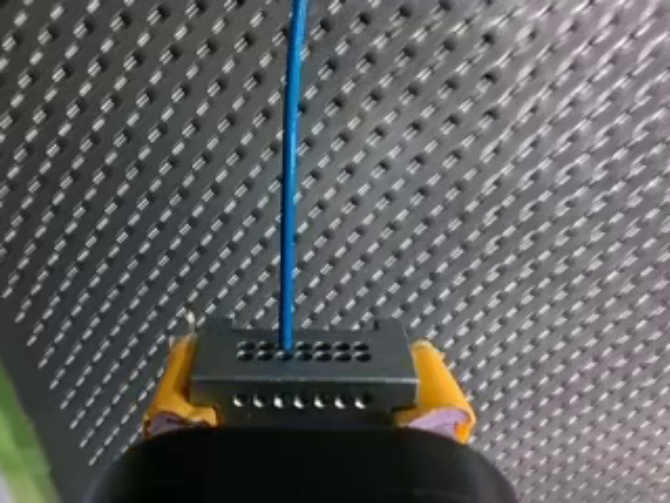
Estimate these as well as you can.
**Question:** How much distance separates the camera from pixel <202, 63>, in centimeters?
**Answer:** Depth: 33.1 centimeters.

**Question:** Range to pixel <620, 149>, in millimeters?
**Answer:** Somewhere near 358 millimeters.

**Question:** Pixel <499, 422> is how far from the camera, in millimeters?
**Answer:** 459 millimeters from the camera.

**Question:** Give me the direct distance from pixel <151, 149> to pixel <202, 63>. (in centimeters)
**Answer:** ~5.8 centimeters

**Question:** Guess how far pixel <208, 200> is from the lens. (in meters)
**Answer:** It's about 0.370 meters away.

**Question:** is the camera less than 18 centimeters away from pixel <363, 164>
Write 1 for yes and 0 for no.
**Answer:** 0

